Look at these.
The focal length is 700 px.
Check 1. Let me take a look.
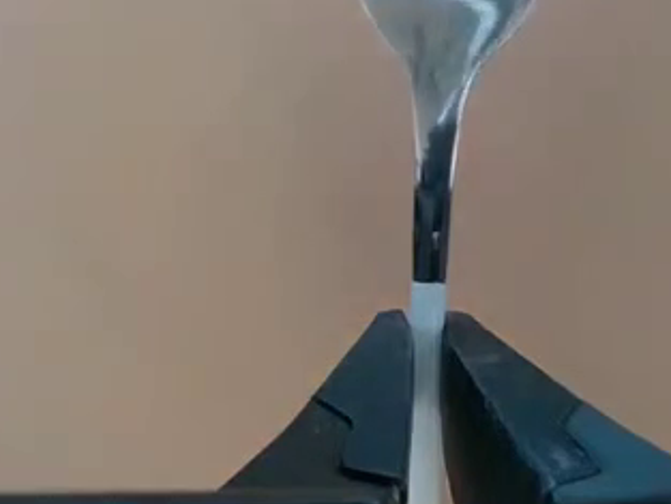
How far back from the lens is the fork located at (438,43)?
~0.091 meters

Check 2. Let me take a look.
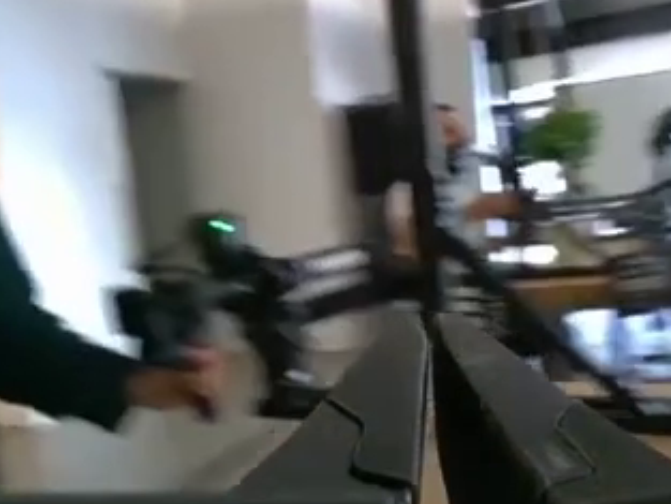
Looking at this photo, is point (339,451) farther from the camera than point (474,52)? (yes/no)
no

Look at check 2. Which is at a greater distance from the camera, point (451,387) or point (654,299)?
point (654,299)

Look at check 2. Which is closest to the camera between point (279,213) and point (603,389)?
point (603,389)

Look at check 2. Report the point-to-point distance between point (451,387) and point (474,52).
~4.418 meters

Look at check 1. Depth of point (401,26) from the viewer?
~0.091 meters

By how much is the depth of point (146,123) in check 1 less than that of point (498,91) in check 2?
4.192 meters

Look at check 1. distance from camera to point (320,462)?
~0.063 meters

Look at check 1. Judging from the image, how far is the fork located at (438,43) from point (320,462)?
~0.056 meters

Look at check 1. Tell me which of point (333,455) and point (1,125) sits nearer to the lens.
point (333,455)

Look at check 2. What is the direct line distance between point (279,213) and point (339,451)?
~4.520 meters

